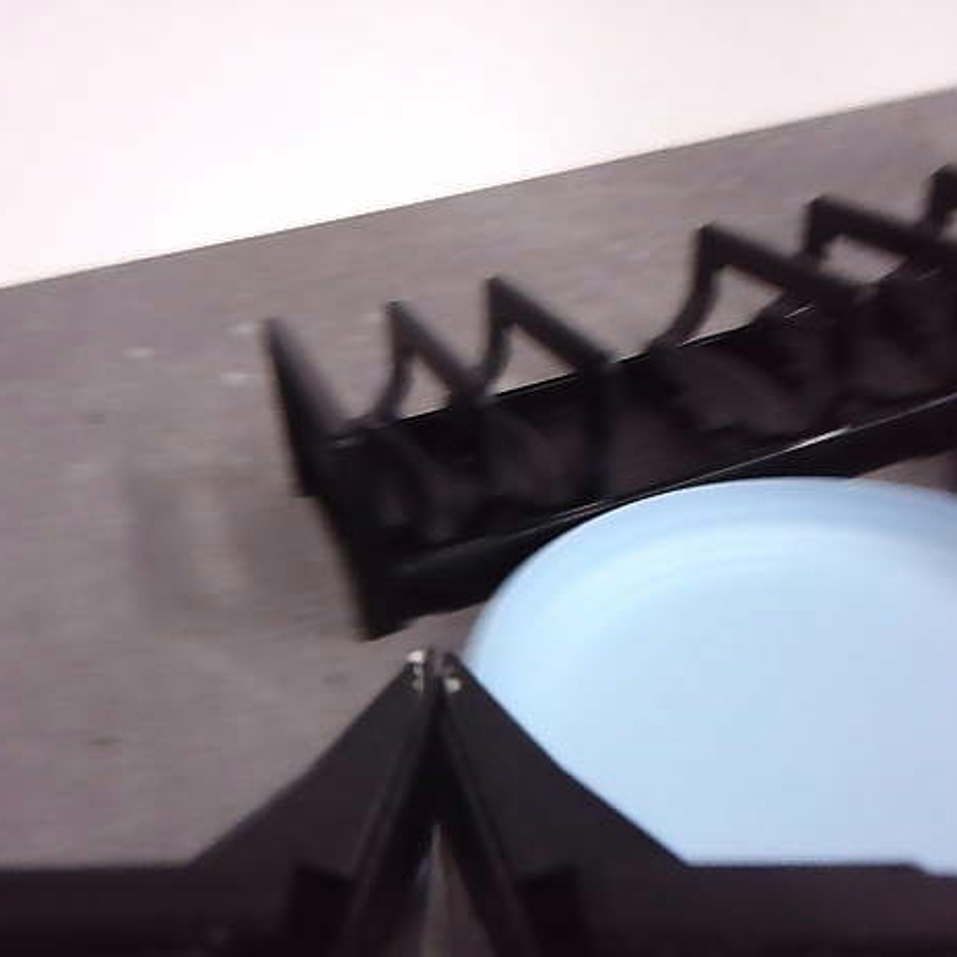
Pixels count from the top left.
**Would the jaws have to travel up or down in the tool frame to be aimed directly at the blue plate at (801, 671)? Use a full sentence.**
In the tool frame, pointing straight at the blue plate at (801, 671) requires the gripper to move down.

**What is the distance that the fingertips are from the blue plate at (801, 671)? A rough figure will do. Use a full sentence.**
From the end effector fingertips to the blue plate at (801, 671) it is 20 cm.

